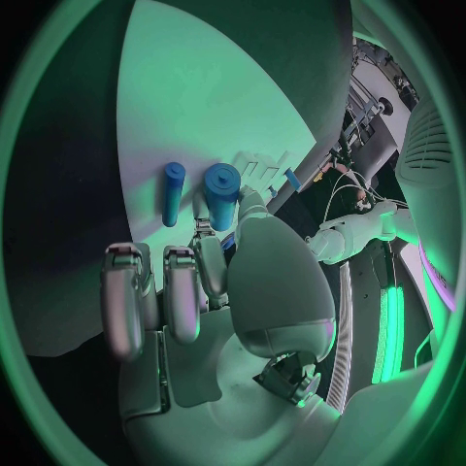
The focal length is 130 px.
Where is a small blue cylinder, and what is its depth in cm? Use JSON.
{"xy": [175, 172], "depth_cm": 7.8}
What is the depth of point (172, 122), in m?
0.06
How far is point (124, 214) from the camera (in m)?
0.08
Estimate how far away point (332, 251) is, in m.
0.31
